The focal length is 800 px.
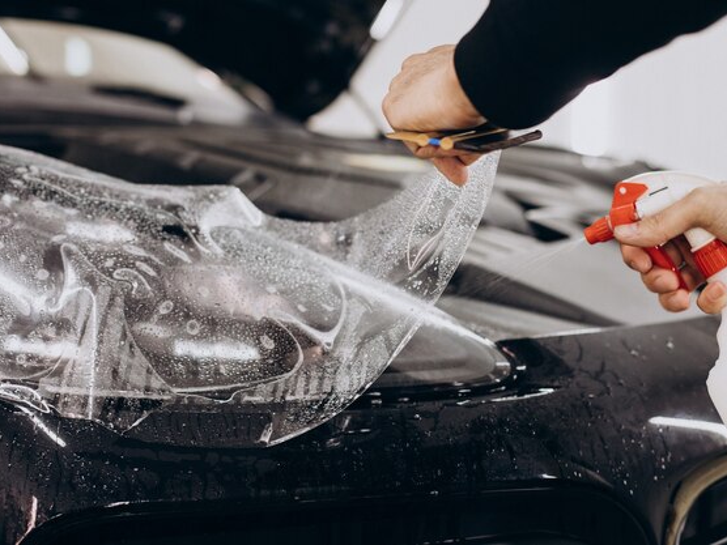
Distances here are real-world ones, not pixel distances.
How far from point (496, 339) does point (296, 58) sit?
1544 mm

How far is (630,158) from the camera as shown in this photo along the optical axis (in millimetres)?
2103

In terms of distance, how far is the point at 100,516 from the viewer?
0.77 m

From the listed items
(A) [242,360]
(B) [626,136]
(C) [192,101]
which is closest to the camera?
(A) [242,360]

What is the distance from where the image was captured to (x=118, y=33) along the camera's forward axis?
2.15 metres

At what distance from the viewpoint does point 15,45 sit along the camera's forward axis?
6.50ft

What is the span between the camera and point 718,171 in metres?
4.31

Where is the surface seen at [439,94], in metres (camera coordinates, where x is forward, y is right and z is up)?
(0.79, 0.08, 0.18)

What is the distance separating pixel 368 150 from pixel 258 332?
1.09 m

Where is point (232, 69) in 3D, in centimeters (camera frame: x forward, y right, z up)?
(232, -38, 59)

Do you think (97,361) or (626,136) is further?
(626,136)

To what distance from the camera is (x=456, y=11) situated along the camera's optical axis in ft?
5.09

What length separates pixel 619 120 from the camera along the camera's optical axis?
4999 mm

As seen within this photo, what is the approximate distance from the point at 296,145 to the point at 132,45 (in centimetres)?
66

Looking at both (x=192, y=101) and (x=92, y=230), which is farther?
(x=192, y=101)

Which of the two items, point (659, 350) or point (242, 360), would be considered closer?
point (242, 360)

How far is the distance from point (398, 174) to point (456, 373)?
0.80 m

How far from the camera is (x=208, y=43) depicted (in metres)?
2.26

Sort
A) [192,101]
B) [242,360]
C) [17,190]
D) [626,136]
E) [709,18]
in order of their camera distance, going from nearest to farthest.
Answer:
[709,18] → [242,360] → [17,190] → [192,101] → [626,136]

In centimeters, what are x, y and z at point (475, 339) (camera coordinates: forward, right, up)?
(103, 14, -9)

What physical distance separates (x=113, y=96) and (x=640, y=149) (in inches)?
143

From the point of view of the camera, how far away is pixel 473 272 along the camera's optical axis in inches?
47.8

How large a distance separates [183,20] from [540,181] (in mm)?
1069
